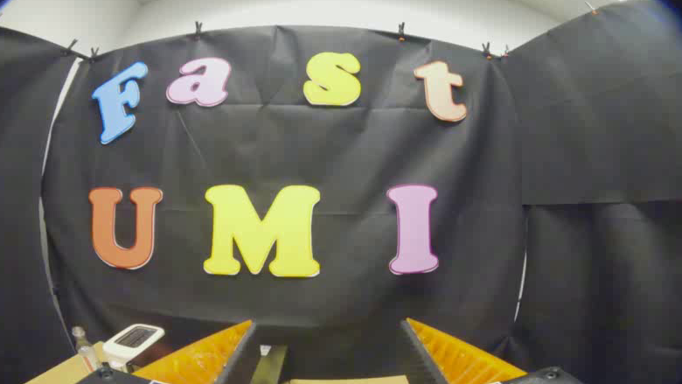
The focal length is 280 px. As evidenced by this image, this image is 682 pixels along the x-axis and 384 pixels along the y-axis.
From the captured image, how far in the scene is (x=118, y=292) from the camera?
2.162ft

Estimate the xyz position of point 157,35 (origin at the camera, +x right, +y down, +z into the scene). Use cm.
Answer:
(-78.8, -82.5, 83.4)

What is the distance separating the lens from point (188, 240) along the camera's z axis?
2.479 feet

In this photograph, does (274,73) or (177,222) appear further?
(274,73)

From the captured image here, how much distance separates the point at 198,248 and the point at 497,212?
96.5 centimetres

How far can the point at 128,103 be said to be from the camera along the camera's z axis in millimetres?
779

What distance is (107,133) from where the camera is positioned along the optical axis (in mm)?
752

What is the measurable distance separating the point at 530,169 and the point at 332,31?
35.84 inches

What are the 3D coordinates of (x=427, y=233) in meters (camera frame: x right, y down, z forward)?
(0.260, 0.139, 0.802)

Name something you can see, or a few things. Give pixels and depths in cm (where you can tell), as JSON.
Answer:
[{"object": "bottle", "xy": [83, 346]}, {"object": "white appliance", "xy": [132, 344], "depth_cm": 47.7}]

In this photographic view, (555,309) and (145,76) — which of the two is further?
(145,76)

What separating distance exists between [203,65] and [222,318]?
3.261 ft

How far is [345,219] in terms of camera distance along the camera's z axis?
32.30 inches

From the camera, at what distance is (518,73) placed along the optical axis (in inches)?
32.56

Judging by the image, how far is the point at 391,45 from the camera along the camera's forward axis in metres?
0.919

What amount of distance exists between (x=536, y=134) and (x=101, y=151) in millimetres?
1546

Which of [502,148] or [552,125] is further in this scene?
[502,148]

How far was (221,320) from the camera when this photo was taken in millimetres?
714
